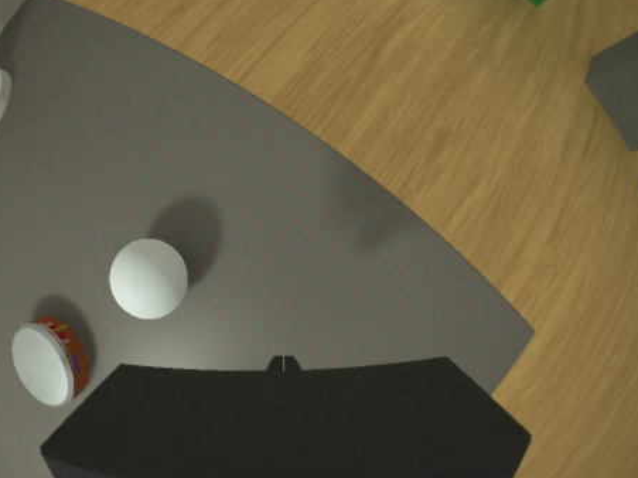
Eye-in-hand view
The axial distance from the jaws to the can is 44 mm.
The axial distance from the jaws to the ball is 26 mm.
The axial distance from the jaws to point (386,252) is 74 mm.
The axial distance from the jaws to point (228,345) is 74 mm.
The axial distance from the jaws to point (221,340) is 74 mm.
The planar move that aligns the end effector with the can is 204 mm to the left and 43 mm down.
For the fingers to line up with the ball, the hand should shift 83 mm to the left.
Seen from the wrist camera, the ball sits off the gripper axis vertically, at 38 mm up.
